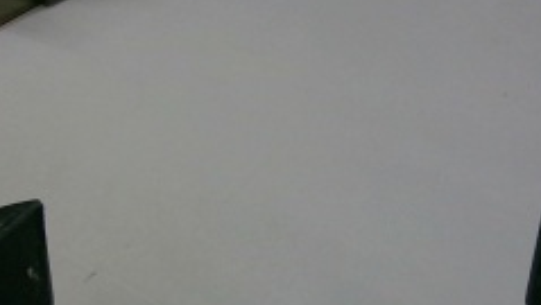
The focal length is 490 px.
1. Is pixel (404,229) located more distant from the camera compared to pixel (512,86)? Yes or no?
no
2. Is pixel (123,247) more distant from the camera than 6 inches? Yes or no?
yes
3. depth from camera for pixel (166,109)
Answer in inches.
10.7 inches
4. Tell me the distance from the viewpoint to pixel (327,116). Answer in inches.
10.7 inches
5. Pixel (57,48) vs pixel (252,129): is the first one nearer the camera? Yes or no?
no
